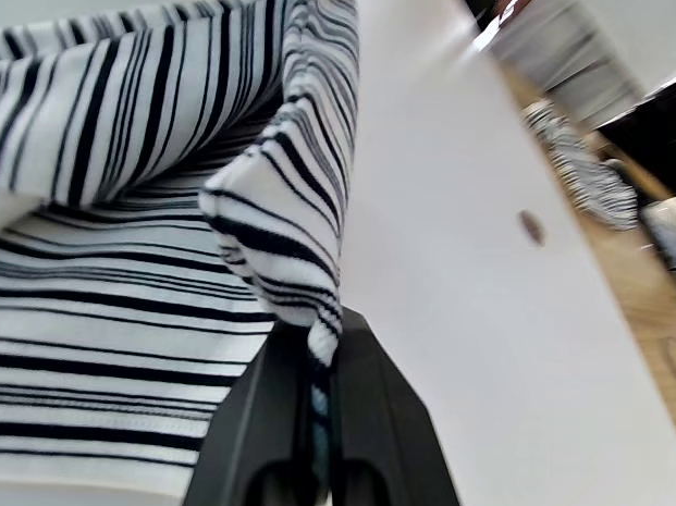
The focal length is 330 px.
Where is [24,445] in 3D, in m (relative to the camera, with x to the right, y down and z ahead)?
(-0.107, 0.066, 0.105)

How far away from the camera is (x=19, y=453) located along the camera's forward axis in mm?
104

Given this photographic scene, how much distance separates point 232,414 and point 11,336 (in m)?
0.114

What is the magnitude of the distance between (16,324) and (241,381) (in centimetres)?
11.4

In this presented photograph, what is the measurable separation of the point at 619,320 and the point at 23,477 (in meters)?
0.493

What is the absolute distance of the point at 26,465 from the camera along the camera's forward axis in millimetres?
103

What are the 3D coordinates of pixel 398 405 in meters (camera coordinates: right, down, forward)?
(0.011, 0.028, 0.060)

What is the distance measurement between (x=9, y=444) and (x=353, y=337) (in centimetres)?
12.8

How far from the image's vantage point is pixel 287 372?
62 mm

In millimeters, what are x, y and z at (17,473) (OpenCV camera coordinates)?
(-107, 73, 101)

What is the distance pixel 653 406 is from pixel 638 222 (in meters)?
0.444

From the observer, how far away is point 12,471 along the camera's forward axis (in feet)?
0.330

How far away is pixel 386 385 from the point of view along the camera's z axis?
0.062 metres

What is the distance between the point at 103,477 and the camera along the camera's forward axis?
110 millimetres

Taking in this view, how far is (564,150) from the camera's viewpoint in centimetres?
58.1

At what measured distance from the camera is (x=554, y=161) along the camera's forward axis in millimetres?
540

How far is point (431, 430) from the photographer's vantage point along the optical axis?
0.188 ft
